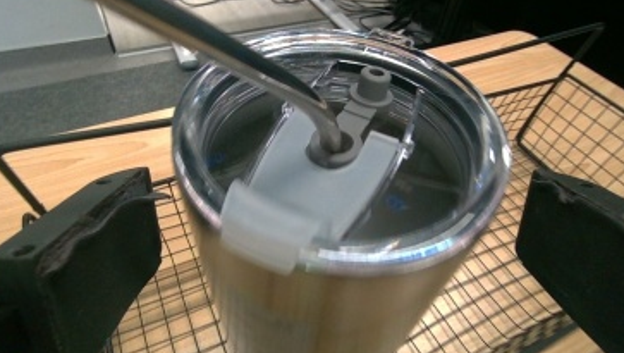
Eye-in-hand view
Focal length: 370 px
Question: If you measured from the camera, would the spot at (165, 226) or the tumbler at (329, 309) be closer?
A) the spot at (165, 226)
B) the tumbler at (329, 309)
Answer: B

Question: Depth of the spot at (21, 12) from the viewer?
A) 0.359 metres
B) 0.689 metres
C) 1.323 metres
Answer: C

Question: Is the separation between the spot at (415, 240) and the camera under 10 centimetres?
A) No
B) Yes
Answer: B

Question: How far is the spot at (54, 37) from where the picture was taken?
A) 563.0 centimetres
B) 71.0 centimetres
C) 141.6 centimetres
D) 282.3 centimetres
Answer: C

